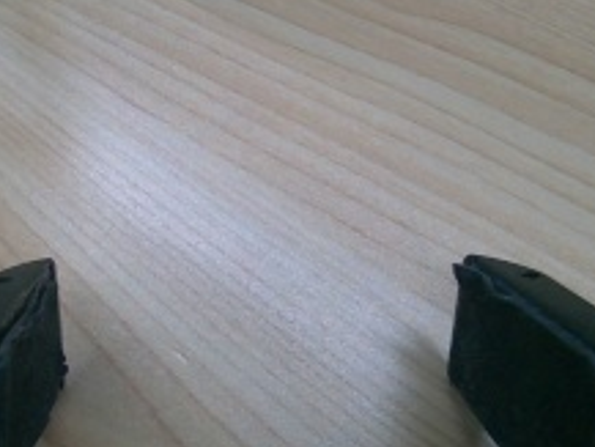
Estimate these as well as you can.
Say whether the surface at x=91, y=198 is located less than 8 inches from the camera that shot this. Yes
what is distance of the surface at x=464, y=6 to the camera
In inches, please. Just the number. 6.5
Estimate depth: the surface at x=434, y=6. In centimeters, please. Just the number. 16.5
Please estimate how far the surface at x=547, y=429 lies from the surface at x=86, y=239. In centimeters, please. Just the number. 8.4
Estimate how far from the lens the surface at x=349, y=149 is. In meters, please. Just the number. 0.134
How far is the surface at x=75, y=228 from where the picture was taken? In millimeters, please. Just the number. 114
